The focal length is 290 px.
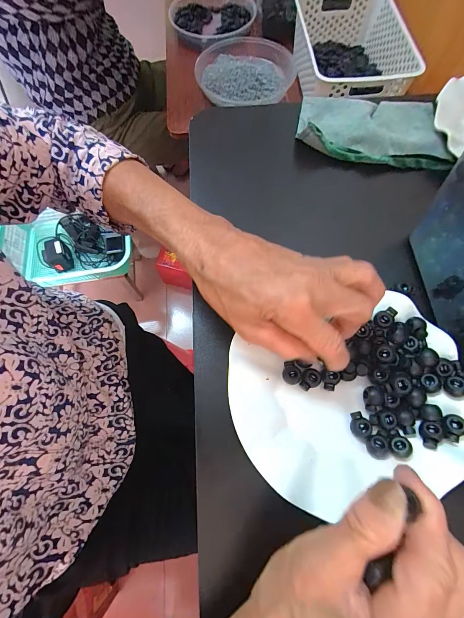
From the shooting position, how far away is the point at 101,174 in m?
0.24

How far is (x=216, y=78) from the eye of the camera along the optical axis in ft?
2.31

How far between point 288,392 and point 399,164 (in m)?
0.29

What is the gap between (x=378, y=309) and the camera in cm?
25.7

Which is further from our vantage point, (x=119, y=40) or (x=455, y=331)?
(x=119, y=40)

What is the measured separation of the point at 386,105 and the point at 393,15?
0.49 m

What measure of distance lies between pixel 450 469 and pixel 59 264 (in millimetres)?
1021

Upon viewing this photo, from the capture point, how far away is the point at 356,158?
337 mm

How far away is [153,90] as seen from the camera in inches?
39.56

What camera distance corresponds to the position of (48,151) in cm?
24.4

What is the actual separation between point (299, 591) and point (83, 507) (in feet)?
0.85

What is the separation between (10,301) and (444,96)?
502 mm

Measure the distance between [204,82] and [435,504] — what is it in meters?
0.88

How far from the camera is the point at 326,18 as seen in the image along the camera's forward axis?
683 mm

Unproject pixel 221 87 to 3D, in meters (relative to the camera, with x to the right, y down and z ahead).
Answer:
(-0.028, -0.539, 0.699)

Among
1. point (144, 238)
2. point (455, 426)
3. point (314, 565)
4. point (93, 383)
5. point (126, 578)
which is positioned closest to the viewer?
point (314, 565)

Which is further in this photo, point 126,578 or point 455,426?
point 126,578

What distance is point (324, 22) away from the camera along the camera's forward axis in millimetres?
686

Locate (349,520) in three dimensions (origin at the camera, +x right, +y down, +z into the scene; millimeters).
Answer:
(57, 103, 146)

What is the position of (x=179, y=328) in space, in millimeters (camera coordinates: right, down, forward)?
(-221, 78, 1195)

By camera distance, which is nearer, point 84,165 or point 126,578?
point 84,165

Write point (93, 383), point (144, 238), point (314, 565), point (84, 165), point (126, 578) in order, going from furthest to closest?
point (144, 238) > point (126, 578) > point (93, 383) > point (84, 165) > point (314, 565)

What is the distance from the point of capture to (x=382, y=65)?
68.6 cm
